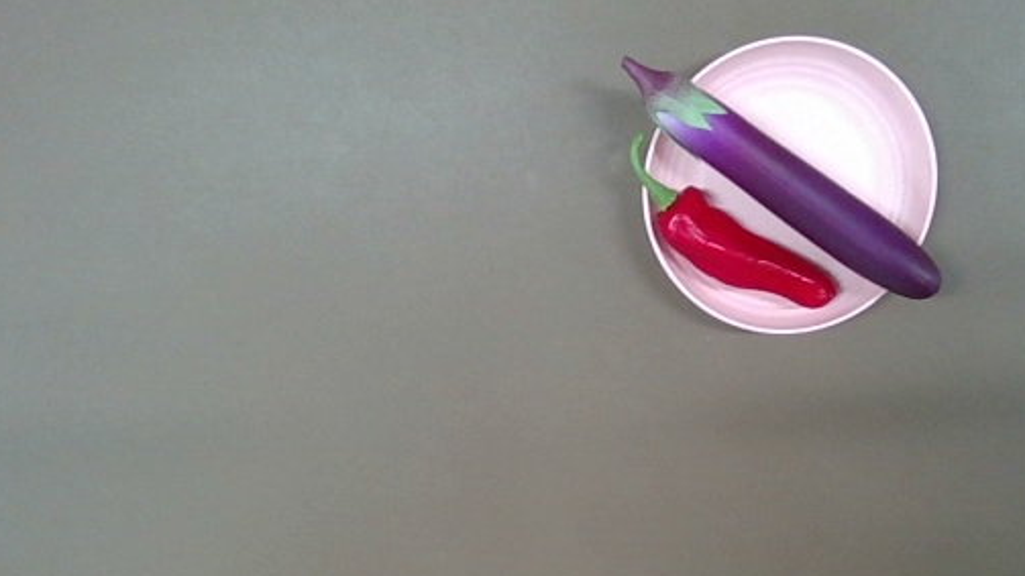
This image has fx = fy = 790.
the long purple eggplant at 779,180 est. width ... 0.037 m.
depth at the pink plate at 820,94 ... 0.540 m.
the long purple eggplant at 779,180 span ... 0.249 m.
